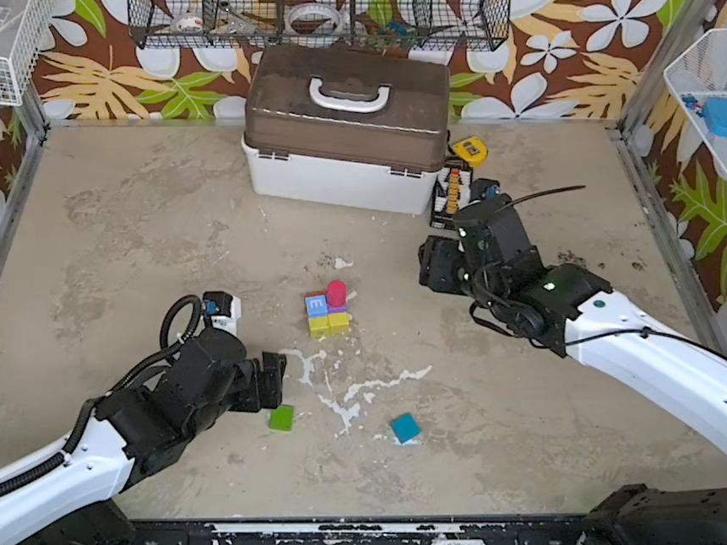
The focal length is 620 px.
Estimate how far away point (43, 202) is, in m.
1.120
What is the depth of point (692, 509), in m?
0.558
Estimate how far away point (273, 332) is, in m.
0.955
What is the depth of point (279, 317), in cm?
96.7
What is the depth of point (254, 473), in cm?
82.7
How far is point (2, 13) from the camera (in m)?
0.879
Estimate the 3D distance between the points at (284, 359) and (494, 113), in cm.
71.0
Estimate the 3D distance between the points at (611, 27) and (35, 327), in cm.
109.9
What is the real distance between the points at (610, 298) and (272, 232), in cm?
60.3
